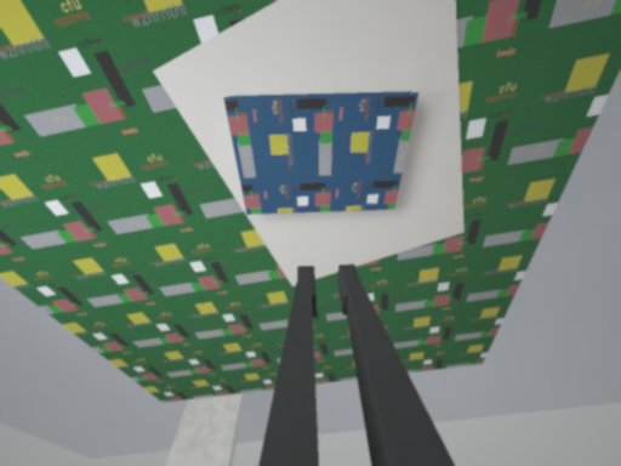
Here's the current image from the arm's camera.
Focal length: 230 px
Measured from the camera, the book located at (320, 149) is 30.7 cm away.
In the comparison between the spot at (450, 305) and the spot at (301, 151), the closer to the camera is the spot at (301, 151).
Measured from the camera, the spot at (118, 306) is 49.8 cm away.
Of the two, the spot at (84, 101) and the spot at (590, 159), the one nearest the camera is the spot at (84, 101).
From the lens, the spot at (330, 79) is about 28.3 cm away.
